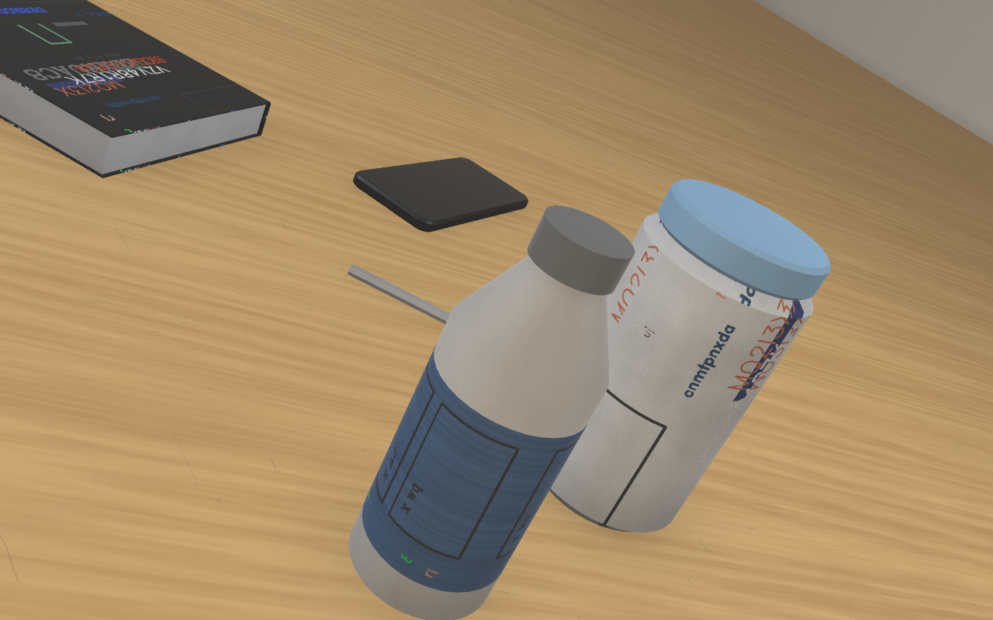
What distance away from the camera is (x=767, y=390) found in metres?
0.59

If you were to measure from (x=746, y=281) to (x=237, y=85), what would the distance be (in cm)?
39.5

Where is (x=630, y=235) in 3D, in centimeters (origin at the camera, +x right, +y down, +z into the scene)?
(11.0, -6.2, 74.3)

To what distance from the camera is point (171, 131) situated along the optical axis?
0.51m

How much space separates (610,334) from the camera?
369 mm

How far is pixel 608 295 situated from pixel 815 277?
83mm

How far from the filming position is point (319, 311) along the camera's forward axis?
450 mm

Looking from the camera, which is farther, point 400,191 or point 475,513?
point 400,191

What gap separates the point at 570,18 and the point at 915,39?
255.9cm

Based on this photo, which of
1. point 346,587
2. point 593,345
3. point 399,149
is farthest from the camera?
point 399,149

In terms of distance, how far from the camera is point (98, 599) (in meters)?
0.27

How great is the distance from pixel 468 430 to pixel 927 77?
12.237ft

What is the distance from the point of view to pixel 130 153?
48.8 centimetres

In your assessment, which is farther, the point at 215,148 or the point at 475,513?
the point at 215,148

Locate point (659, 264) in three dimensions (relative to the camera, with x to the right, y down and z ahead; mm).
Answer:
(63, -18, 349)

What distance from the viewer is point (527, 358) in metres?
0.27

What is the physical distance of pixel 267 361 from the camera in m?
0.40
